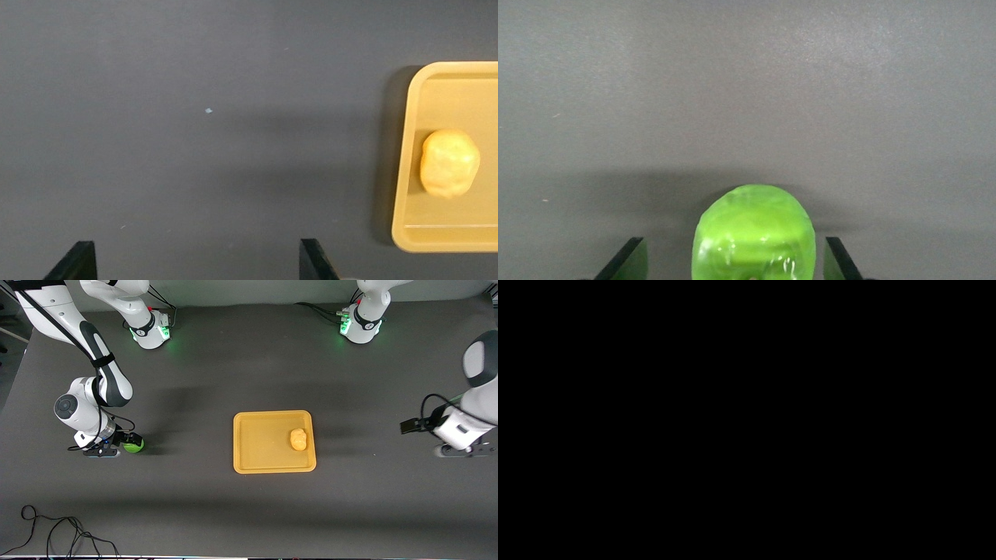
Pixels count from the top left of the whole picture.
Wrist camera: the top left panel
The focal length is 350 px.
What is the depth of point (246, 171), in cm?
49.0
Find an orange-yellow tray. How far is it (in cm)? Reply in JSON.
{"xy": [461, 96], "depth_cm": 46.0}
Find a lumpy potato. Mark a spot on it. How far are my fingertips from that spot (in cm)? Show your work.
Where the fingertips would meet: at (198, 263), depth ≈ 16.4 cm
Lumpy potato: at (450, 162), depth ≈ 43.3 cm
Ahead = object depth - fingertip depth = 43.3 - 16.4 = 26.9 cm
Right of the fingertips ≈ 29.8 cm
Down from the fingertips ≈ -2.3 cm
Total distance = √(ahead² + right² + down²) = √(26.9² + 29.8² + (-2.3)²) = 40.2 cm
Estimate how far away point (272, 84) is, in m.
0.46
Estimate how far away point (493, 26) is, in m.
0.44
